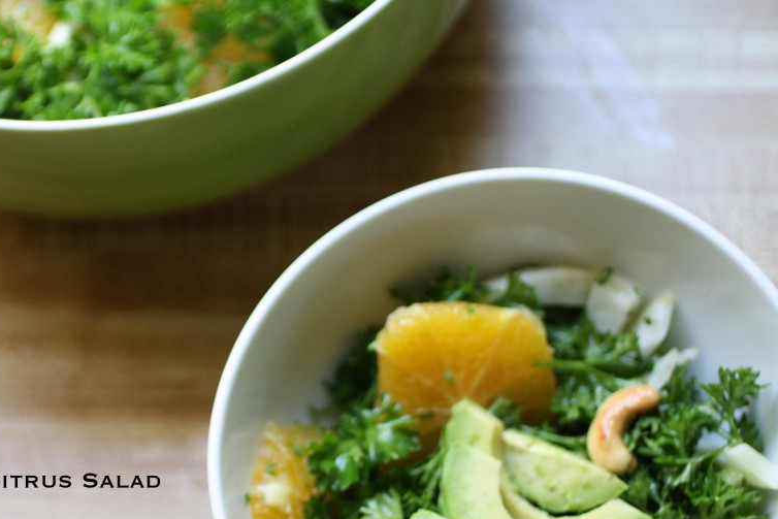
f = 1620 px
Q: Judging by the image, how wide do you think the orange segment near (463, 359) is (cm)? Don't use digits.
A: Five centimetres.
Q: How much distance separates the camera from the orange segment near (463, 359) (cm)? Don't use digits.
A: Forty-seven centimetres.
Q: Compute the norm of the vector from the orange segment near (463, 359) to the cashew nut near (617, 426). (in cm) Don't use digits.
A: Five centimetres.
